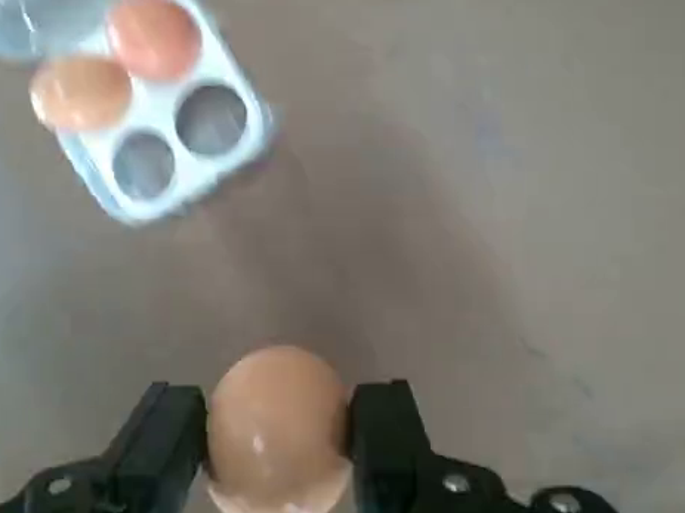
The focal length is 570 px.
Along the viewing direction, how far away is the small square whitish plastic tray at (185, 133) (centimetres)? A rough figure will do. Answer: 31 cm
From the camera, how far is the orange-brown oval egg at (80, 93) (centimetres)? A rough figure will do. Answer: 28 cm
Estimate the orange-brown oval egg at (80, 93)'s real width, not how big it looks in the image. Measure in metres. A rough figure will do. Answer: 0.05 m
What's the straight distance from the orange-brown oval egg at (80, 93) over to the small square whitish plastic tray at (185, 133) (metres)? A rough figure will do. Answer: 0.06 m
